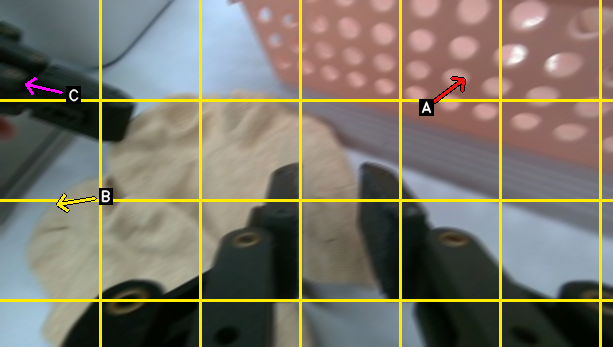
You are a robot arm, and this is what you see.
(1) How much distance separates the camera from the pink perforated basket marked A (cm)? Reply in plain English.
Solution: About 12.3 centimeters from the camera.
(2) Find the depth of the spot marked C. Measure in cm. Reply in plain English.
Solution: Approximately 14.5 centimeters.
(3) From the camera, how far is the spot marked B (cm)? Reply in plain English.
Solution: Roughly 17.3 centimeters from the viewpoint.
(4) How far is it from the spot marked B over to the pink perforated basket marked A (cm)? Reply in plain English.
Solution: Roughly 21.3 centimeters in a straight line.
